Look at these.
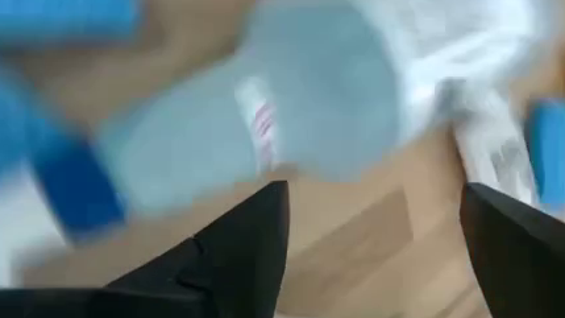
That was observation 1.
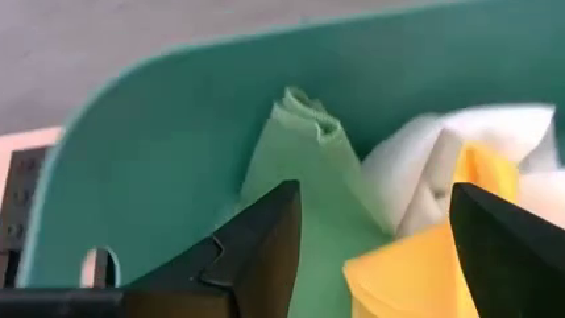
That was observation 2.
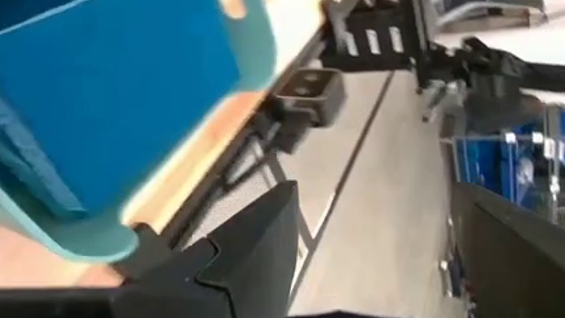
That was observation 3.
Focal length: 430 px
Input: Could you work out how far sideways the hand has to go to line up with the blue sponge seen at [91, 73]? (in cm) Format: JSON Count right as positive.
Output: {"right_cm": -10.3}
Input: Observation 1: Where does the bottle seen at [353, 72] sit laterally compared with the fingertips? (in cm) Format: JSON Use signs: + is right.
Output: {"right_cm": -0.6}
